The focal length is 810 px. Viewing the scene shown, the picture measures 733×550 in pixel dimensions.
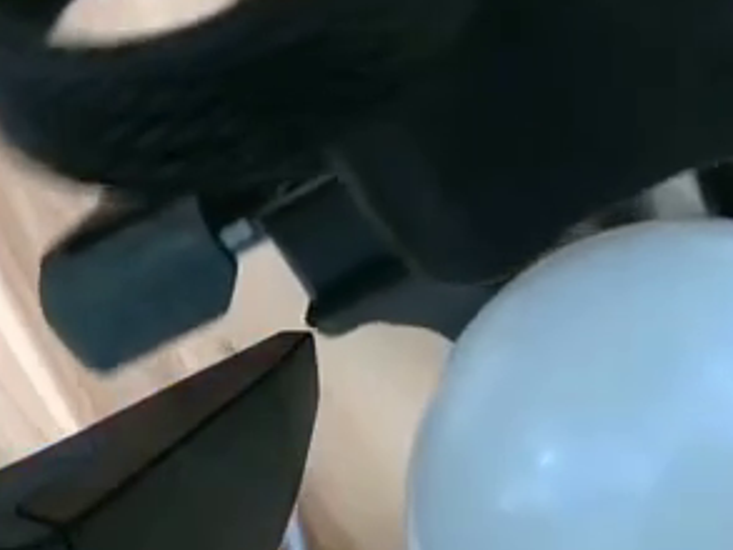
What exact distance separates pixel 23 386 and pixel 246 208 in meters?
0.158

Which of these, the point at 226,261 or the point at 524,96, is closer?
the point at 524,96

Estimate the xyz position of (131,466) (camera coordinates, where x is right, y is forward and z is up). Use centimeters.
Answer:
(-1.9, 7.2, -1.6)

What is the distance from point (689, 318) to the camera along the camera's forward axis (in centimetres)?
7.0

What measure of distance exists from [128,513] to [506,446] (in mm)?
32

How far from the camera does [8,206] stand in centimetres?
25.0

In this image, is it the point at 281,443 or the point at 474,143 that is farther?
the point at 281,443

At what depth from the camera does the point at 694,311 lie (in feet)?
0.229

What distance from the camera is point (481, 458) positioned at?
0.077 m

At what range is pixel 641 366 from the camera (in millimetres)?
70

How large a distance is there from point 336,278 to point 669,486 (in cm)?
7.2

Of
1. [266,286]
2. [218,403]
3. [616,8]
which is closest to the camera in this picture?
[616,8]

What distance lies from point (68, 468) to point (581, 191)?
1.91 inches

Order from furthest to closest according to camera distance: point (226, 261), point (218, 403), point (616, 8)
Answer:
1. point (226, 261)
2. point (218, 403)
3. point (616, 8)

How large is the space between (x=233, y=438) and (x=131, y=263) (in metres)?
0.050

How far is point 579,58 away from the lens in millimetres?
63

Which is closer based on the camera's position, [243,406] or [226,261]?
[243,406]

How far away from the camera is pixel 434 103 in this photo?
6.5 cm

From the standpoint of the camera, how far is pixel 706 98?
0.064 m

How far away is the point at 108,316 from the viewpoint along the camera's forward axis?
0.131 meters

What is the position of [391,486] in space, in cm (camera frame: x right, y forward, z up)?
(0.8, 22.9, -5.8)

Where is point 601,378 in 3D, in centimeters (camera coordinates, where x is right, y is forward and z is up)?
(2.1, 7.2, -1.0)

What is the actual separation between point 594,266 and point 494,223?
13 millimetres
